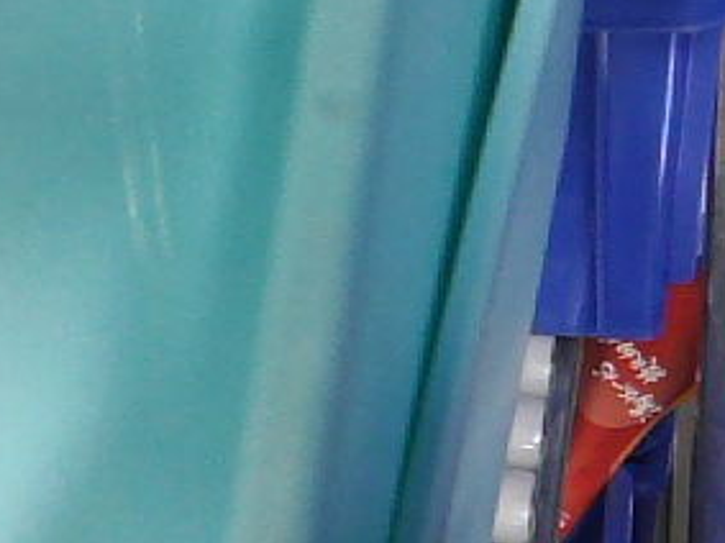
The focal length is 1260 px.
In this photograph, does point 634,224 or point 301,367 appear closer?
point 301,367

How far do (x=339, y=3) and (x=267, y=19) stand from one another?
5.28 inches

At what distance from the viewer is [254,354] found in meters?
0.211

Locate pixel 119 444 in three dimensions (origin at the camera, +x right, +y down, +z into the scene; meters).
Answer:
(-0.041, 0.029, 0.212)

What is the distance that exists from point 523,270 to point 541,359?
40.5 centimetres

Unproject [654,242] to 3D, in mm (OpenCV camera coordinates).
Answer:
(102, -10, 447)

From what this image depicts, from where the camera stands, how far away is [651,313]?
49.3cm

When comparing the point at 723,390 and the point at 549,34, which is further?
the point at 723,390

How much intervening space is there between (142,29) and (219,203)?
3.3 cm

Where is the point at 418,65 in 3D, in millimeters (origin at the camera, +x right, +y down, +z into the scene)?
(5, -17, 107)

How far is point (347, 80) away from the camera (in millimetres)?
96

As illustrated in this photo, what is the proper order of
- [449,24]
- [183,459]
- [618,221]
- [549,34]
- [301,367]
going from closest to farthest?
[301,367], [449,24], [549,34], [183,459], [618,221]

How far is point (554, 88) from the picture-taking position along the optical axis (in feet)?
0.473

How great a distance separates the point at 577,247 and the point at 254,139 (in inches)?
10.03

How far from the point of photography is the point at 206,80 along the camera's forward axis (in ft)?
0.731

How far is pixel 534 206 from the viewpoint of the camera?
15.4 cm

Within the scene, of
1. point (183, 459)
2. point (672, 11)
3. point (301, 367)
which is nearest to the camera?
point (301, 367)

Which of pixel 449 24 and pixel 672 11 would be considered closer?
pixel 449 24

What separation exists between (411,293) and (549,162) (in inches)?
1.74

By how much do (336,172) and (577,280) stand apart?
0.396 m

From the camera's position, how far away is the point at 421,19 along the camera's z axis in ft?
0.348

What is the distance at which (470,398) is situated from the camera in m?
0.123

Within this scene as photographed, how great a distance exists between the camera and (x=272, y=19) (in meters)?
0.228
